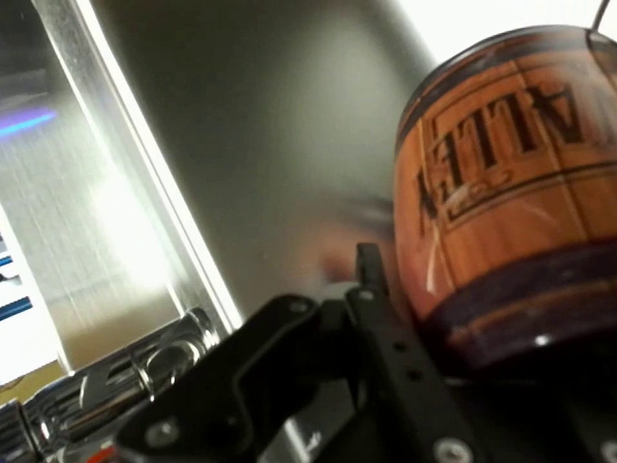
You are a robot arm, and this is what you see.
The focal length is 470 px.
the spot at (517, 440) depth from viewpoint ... 81 millimeters
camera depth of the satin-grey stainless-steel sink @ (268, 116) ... 189 millimeters
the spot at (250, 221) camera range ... 173 millimeters
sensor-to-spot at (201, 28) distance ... 190 millimeters
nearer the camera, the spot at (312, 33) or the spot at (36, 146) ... The spot at (312, 33)
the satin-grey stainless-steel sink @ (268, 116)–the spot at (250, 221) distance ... 46 millimeters
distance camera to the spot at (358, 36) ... 216 millimeters
